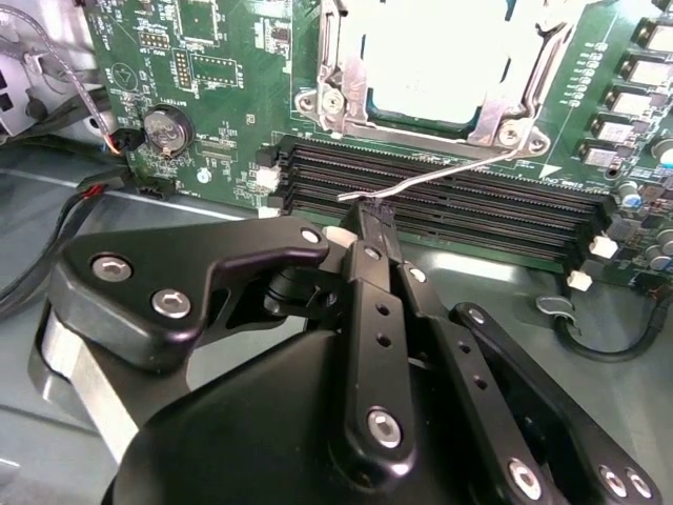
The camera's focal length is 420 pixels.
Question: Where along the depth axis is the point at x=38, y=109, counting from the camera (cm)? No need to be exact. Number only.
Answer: 22

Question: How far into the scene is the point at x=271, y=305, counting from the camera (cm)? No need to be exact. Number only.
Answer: 11

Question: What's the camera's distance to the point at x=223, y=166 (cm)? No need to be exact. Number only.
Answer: 21

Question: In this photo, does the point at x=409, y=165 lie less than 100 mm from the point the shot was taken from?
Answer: Nope.

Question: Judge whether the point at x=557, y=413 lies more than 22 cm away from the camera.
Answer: Nope.

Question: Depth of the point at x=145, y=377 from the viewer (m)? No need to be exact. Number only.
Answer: 0.07

